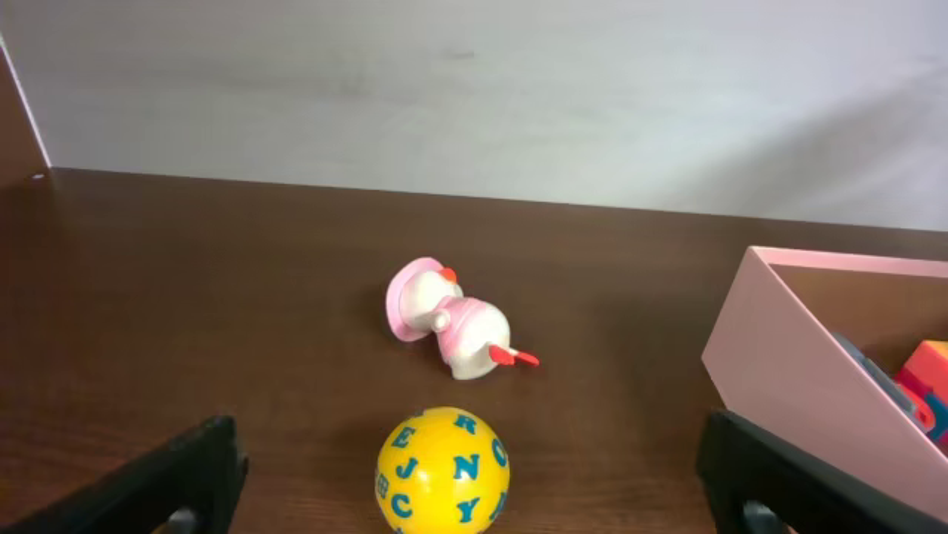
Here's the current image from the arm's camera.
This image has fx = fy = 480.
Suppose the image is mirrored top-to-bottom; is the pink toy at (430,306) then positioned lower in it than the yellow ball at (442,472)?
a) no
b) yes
b
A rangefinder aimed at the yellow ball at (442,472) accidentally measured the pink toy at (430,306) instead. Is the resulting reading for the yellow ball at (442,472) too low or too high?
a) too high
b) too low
a
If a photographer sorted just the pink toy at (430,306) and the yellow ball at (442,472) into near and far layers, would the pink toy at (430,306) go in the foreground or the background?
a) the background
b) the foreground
a
